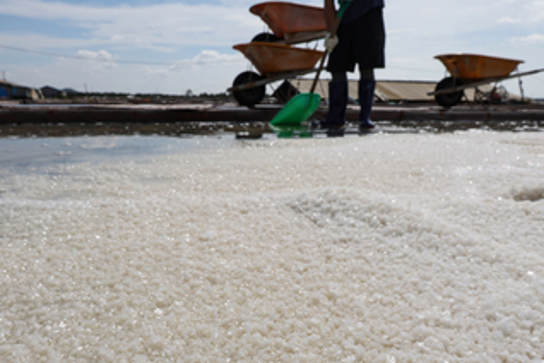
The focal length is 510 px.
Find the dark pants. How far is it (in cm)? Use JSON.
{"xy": [360, 43], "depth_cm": 368.1}
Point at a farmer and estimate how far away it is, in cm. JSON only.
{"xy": [358, 17], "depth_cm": 364.5}
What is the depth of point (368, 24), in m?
3.652
